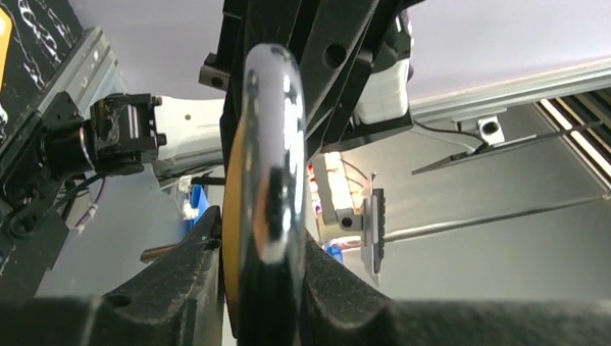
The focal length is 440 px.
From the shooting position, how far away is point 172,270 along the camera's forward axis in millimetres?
84

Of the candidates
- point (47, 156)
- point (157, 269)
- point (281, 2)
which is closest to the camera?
point (157, 269)

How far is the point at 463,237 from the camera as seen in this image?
314.3 cm

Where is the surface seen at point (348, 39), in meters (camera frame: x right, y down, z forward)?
(0.016, -0.050, 0.166)

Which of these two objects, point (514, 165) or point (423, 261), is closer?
point (423, 261)

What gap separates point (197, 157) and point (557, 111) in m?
3.599

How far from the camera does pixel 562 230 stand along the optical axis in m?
3.039

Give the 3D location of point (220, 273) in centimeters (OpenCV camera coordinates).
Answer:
(-1.8, 2.1, 9.3)

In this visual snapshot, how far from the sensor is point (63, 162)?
1.600ft

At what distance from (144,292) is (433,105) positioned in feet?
2.714

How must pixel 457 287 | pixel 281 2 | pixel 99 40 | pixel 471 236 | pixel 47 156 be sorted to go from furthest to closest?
pixel 471 236, pixel 457 287, pixel 99 40, pixel 47 156, pixel 281 2

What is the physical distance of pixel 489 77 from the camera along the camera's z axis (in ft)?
2.757

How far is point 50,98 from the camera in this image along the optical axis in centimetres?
53.7

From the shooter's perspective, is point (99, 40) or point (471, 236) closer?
point (99, 40)

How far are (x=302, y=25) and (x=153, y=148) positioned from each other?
1.126ft

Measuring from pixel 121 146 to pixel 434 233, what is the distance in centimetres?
298.9

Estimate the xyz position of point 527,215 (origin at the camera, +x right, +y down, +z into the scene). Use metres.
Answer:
(1.500, 0.287, 3.168)

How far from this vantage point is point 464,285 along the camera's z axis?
288.7 centimetres

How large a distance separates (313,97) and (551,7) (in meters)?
0.747

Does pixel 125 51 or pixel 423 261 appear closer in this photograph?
pixel 125 51

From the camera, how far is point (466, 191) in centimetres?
340.7

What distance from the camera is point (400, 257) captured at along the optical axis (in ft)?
10.228

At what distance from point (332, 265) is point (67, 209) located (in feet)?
1.750
